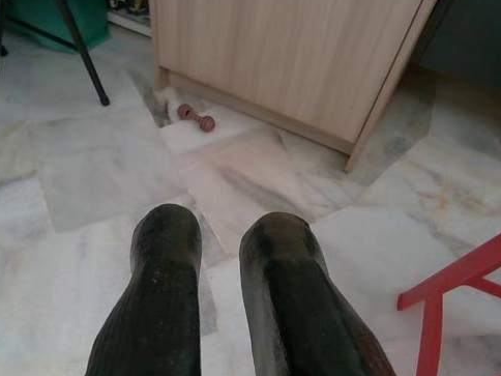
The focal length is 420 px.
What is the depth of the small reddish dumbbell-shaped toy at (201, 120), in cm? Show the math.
Physical size: about 11.2 cm
Opposite edges: (178, 107), (214, 128)
Size in the image = sqrt((214 - 178)^2 + (128 - 107)^2) = 42 px
Distance = focal length * physical size / size in the image = 420 * 11.2 / 42 = 112.0 cm
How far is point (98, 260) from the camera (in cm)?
85.0
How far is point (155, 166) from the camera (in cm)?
99.9
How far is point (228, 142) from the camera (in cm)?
105.2
